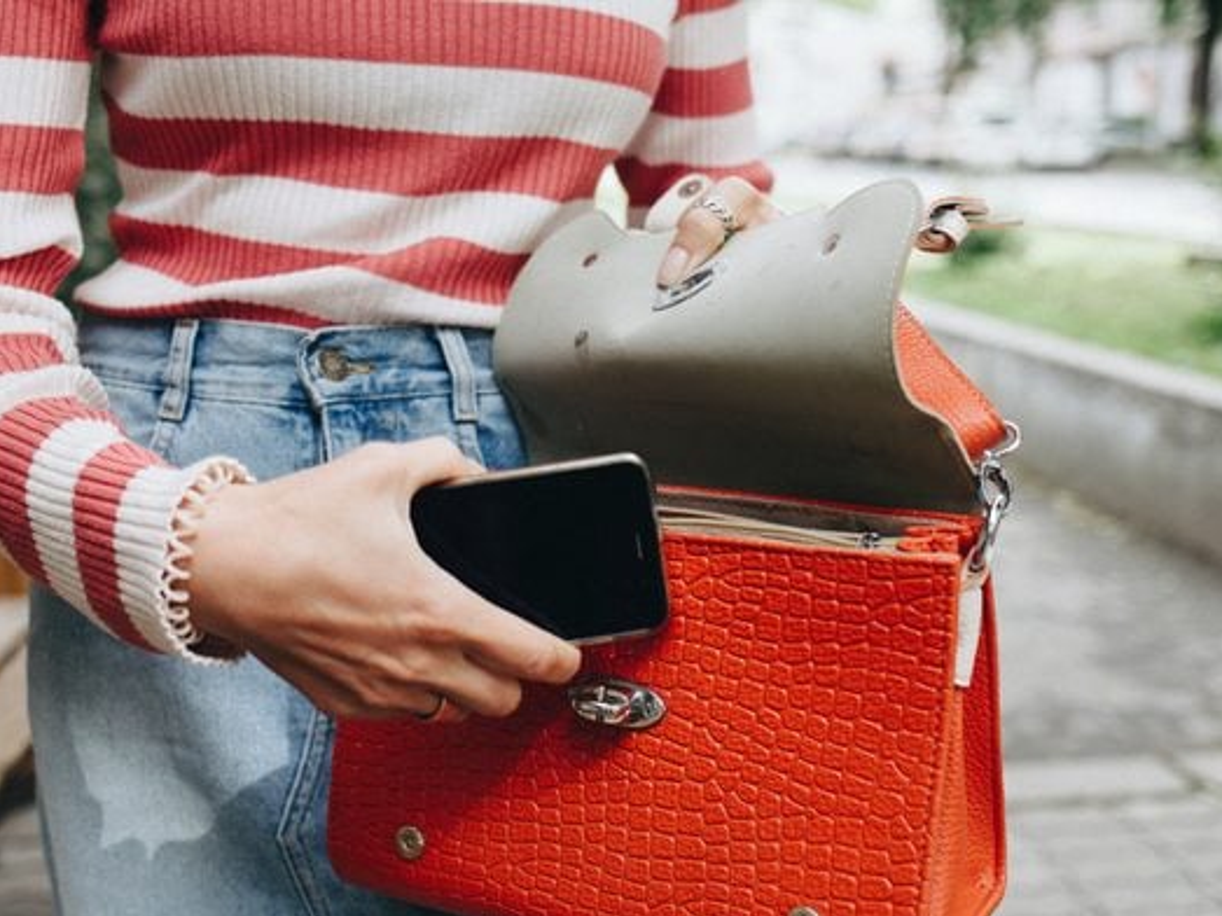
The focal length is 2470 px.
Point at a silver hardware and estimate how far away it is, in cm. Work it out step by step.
Location: (994, 496)
Opposite edges: (977, 573), (1008, 421)
Apparent span = sqrt((1008 - 977)^2 + (573 - 421)^2) = 155 px
Actual span ≈ 6.2 cm
Distance from the camera = focal length * actual span / apparent span = 2470 * 6.2 / 155 = 98.8 cm
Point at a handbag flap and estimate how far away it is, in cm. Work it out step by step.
Location: (746, 358)
Opposite edges: (503, 325), (984, 400)
Apparent span = sqrt((984 - 503)^2 + (400 - 325)^2) = 487 px
Actual span ≈ 19.6 cm
Distance from the camera = focal length * actual span / apparent span = 2470 * 19.6 / 487 = 99.4 cm
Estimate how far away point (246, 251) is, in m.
1.085
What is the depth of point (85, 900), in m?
1.089
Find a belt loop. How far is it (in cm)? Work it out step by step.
Location: (178, 370)
Opposite edges: (169, 419), (188, 318)
Apparent span = sqrt((188 - 169)^2 + (419 - 318)^2) = 103 px
Actual span ≈ 4.5 cm
Distance from the camera = focal length * actual span / apparent span = 2470 * 4.5 / 103 = 107.9 cm
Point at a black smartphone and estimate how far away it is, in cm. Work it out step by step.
Location: (554, 543)
Opposite edges: (414, 508), (662, 571)
Apparent span = sqrt((662 - 414)^2 + (571 - 508)^2) = 256 px
Actual span ≈ 9.8 cm
Distance from the camera = focal length * actual span / apparent span = 2470 * 9.8 / 256 = 94.6 cm
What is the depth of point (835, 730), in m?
0.952
